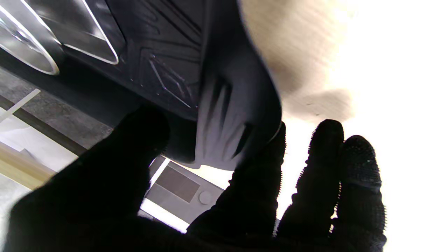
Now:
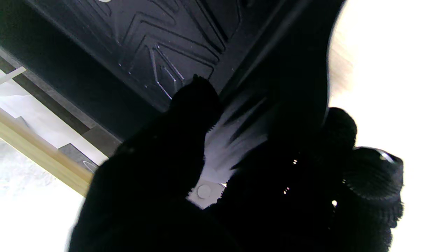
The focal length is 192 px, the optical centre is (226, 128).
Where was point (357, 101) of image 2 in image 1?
[303, 125]
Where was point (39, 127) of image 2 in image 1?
[42, 157]
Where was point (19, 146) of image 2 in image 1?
[28, 184]
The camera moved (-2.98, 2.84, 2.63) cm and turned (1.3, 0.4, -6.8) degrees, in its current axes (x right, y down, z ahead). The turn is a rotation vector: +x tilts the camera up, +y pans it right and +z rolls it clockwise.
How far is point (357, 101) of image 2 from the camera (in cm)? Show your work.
Same point in image 1: (303, 125)
Lens distortion: small
Without the rotation = (303, 125) rotated by (-1.3, -0.4, 6.8) degrees = (301, 138)
Disparity in x = 301 - 357 = -56 px
Pixels from centre = 301 - 226 = 75 px
Depth = (focal length × move right - pixels from centre × move ahead) / disparity = (192 × (-2.98) - 75 × 2.63) / (-56) = (-572.16 - 197.25) / (-56) = -769.41 / (-56) = 13.7 cm
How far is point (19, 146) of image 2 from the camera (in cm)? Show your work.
Same point in image 1: (28, 184)
Lens distortion: too large to triangulate
Depth by eye ≈ 22.8 cm
